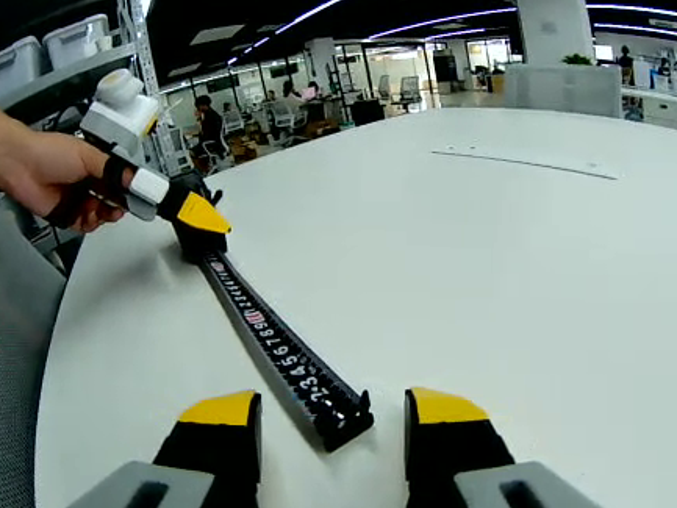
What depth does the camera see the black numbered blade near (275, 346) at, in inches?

The camera sees the black numbered blade near (275, 346) at a depth of 6.6 in.

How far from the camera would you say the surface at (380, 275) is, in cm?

From the lens, the surface at (380, 275) is about 22.9 cm away.

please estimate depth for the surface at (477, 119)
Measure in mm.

The camera is separated from the surface at (477, 119) by 749 mm.

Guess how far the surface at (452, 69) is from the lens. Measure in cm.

Along the camera's viewing axis, the surface at (452, 69) is 483.6 cm out.

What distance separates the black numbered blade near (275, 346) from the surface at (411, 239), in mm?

A straight line from the black numbered blade near (275, 346) to the surface at (411, 239) would be 148 mm long.

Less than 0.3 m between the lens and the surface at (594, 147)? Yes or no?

No

